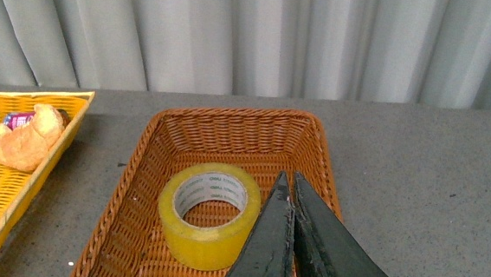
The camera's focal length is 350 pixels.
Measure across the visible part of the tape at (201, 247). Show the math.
True size ≈ 11.6 cm
Opposite edges: (181, 261), (229, 165)
Size in pixels = √((229 - 181)² + (261 - 165)²) = 107 px
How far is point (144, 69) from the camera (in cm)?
69.2
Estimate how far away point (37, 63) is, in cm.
67.0
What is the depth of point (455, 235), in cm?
41.1
